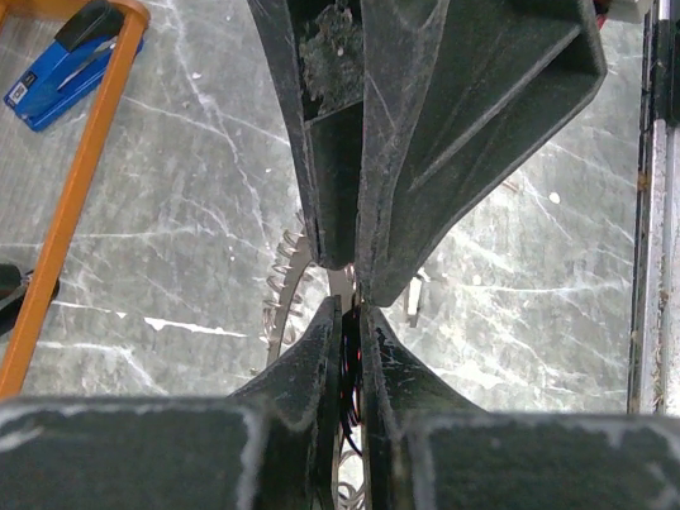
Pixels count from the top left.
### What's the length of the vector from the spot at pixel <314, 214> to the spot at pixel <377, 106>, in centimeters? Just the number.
4

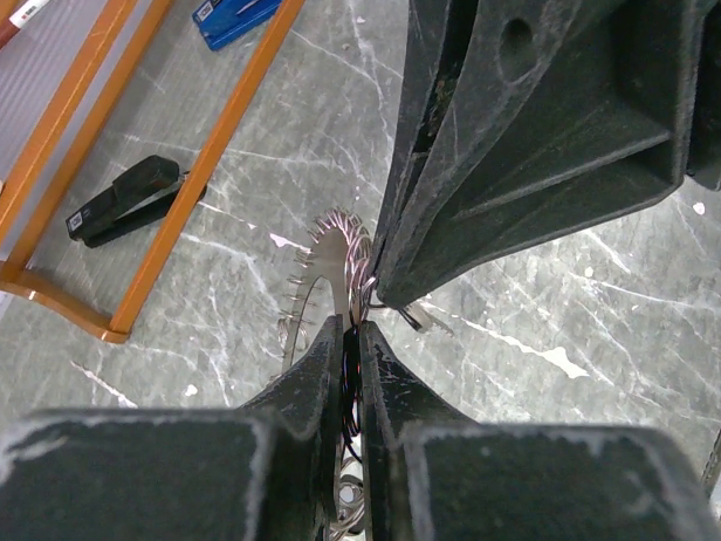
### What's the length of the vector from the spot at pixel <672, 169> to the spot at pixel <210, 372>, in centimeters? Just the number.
45

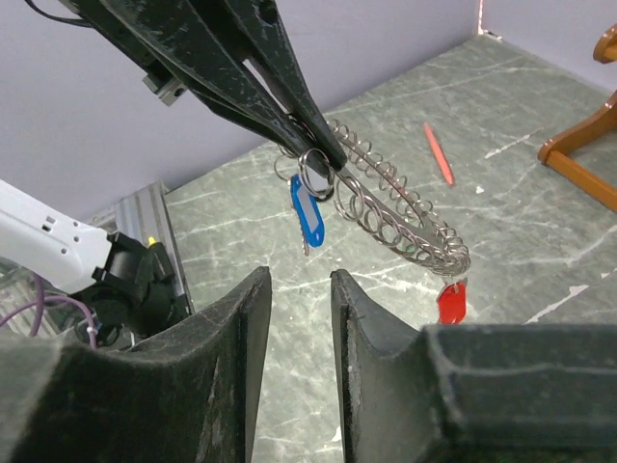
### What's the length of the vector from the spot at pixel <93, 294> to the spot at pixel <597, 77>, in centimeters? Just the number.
79

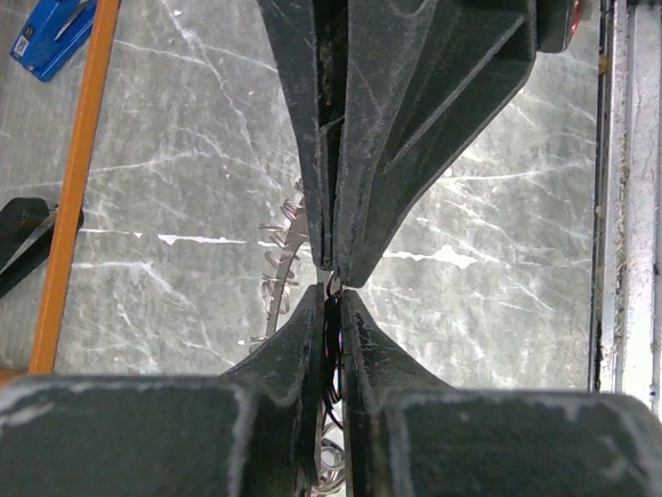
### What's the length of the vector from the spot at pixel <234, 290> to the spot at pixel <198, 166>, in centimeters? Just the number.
14

